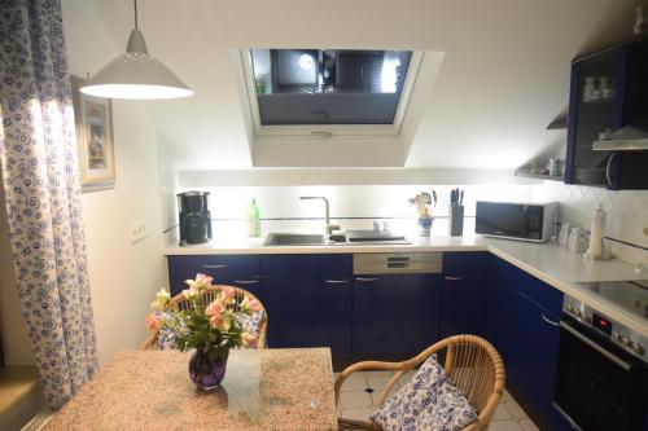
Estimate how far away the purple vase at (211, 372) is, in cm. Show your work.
Edges: (201, 349), (201, 390)
Real size ≈ 13.7 cm
Size in pixels = 390 − 349 = 41 px
Focal length ≈ 410 px
Distance = focal length × real size ÷ size in pixels = 410 × 13.7 ÷ 41 = 137.0 cm
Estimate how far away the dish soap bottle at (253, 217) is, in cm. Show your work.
Edges: (254, 198), (254, 237)
Real size ≈ 30.2 cm
Size in pixels = 237 − 198 = 39 px
Distance = focal length × real size ÷ size in pixels = 410 × 30.2 ÷ 39 = 317.5 cm
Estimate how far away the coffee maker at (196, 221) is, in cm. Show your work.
Edges: (193, 190), (196, 244)
Real size ≈ 37.3 cm
Size in pixels = √((196 − 193)² + (244 − 190)²) = 54 px
Distance = focal length × real size ÷ size in pixels = 410 × 37.3 ÷ 54 = 283.2 cm
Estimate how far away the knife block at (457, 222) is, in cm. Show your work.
Edges: (457, 204), (456, 236)
Real size ≈ 24.6 cm
Size in pixels = √((457 − 456)² + (236 − 204)²) = 32 px
Distance = focal length × real size ÷ size in pixels = 410 × 24.6 ÷ 32 = 315.2 cm
